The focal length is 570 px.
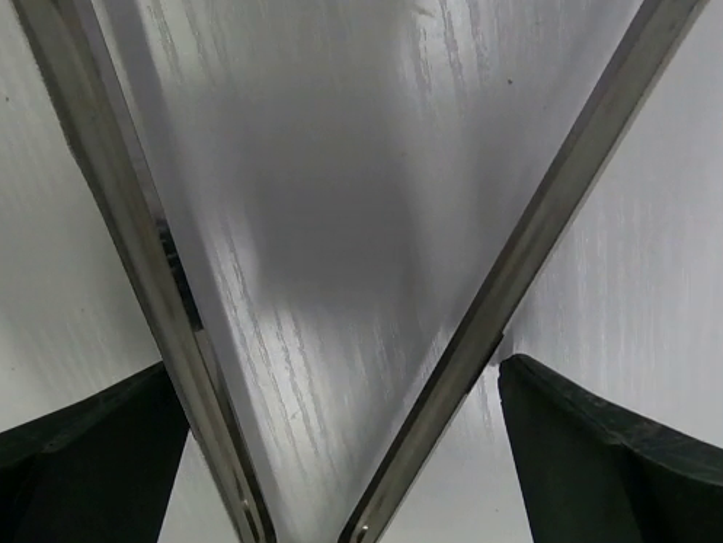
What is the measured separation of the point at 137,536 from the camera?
0.381 ft

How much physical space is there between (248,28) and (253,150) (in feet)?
0.081

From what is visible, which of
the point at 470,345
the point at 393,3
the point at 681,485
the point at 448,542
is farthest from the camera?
the point at 448,542

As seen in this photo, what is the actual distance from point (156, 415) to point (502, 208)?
0.094 m

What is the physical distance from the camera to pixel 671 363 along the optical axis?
0.508ft

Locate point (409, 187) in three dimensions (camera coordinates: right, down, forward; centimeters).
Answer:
(1.1, -1.9, 13.3)

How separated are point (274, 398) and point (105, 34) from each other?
9.6cm

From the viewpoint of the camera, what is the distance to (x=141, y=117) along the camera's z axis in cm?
12.5

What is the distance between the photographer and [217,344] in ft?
0.487

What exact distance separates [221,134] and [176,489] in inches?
4.25

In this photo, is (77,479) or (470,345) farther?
(470,345)

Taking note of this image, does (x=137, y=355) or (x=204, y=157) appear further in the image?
(x=137, y=355)

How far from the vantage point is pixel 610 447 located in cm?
8.4

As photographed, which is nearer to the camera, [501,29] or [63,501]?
[63,501]

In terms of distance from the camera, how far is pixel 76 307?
14.3 cm

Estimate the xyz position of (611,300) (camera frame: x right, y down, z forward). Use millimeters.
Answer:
(65, 8, 146)

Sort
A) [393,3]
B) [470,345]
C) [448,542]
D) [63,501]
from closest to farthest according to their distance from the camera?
[63,501], [393,3], [470,345], [448,542]

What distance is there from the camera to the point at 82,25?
0.115 metres

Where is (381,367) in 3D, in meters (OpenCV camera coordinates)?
(0.005, 0.026, 0.153)

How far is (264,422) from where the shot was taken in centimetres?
15.9

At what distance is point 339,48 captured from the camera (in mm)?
120

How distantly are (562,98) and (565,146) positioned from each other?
0.034ft

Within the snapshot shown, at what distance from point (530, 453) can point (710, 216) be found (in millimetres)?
73
